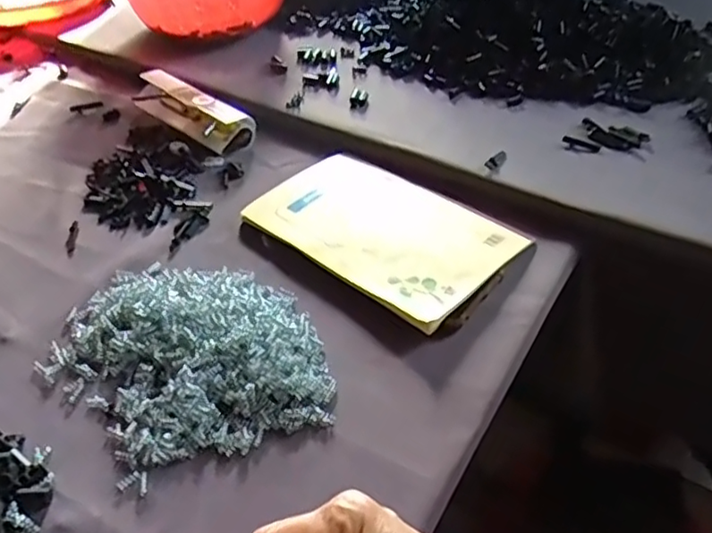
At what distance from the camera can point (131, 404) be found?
40.8cm

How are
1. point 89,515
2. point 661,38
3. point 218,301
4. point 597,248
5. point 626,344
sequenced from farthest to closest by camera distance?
point 661,38, point 626,344, point 597,248, point 218,301, point 89,515

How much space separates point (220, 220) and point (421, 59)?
323 millimetres

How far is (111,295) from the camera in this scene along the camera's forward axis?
476 mm

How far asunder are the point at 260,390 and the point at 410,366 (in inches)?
4.03

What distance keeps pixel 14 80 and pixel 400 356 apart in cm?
62.9

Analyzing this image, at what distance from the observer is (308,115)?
25.84 inches

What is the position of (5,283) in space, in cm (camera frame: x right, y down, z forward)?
(-28.1, 1.4, 50.4)

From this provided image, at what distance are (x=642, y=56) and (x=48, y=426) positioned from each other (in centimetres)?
65.6

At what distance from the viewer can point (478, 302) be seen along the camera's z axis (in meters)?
0.469

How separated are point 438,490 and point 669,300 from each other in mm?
291

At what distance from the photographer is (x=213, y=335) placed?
428 mm

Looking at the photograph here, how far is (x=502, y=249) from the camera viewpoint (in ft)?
1.645

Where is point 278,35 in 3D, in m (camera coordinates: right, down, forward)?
(-0.100, -0.300, 0.813)

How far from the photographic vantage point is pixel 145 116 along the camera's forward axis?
2.244ft

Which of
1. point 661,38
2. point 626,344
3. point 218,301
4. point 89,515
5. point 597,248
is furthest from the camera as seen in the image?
point 661,38

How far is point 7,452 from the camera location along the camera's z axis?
378 mm

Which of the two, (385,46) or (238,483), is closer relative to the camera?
(238,483)

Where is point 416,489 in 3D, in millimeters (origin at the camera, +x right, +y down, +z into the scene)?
(35, 130, 365)

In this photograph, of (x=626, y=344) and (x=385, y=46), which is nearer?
(x=626, y=344)

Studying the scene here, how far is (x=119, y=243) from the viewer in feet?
1.755

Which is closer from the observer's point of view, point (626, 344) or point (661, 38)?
point (626, 344)

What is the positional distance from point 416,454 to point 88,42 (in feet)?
2.315
